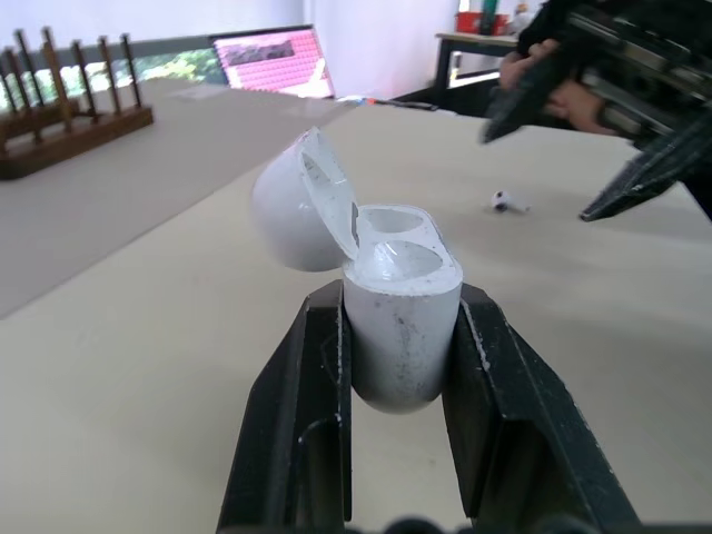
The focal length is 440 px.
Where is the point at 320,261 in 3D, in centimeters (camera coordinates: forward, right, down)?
(7.1, -0.6, -0.1)

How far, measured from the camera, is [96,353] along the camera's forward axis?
19.4cm

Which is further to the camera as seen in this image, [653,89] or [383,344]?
[653,89]

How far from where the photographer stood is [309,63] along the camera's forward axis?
1.10 m

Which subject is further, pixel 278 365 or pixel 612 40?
pixel 612 40

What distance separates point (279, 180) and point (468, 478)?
55 mm

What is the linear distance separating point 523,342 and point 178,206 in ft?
0.99

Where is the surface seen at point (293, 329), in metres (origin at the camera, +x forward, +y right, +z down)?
(0.076, -0.011, 0.011)

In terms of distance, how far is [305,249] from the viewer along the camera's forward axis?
6.9 cm

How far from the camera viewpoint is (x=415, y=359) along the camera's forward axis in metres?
0.07

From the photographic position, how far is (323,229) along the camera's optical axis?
6.7cm

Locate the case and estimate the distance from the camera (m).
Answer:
(394, 316), 0.068 m

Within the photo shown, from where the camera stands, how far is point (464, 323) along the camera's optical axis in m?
0.07

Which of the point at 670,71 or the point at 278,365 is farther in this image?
the point at 670,71

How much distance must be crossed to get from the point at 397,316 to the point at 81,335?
193 millimetres

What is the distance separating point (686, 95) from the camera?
16.4cm

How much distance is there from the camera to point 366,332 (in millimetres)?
72

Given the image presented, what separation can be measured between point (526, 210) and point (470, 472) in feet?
1.00
